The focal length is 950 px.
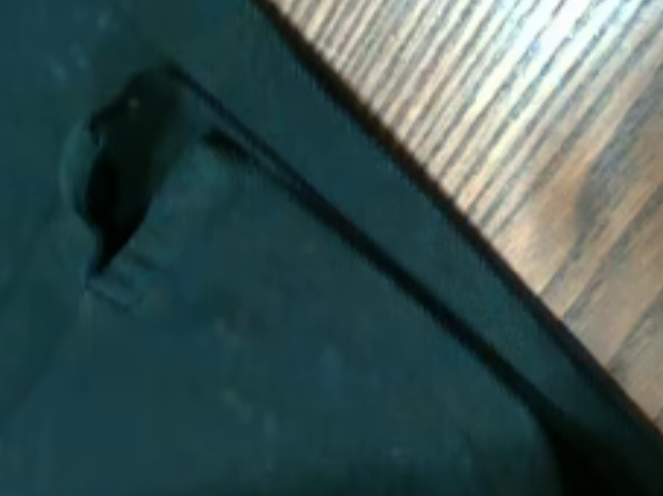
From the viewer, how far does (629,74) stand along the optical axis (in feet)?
0.443

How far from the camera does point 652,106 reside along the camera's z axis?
0.443 feet

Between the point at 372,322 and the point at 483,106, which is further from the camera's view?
the point at 372,322

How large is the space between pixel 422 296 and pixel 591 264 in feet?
0.104

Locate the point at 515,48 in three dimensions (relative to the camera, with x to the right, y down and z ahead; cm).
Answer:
(2.8, -3.1, 14.2)

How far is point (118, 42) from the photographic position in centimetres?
17.8

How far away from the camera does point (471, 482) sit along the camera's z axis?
0.176 meters

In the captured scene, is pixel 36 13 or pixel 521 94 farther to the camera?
pixel 36 13

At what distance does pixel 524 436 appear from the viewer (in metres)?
0.168

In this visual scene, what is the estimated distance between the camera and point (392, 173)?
0.527ft

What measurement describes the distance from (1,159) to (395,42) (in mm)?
95

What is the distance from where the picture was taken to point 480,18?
5.62 inches

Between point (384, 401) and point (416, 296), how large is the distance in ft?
0.079

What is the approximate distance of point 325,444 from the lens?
191 mm

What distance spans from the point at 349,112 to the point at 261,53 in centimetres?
1.8

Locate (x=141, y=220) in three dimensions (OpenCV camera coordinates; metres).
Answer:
(-0.036, -0.005, 0.191)

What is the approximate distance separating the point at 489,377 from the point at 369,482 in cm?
3.8

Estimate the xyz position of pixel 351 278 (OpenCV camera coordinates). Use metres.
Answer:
(0.004, 0.006, 0.173)

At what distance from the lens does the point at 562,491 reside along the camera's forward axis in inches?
6.58

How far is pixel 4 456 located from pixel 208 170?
10.8 cm
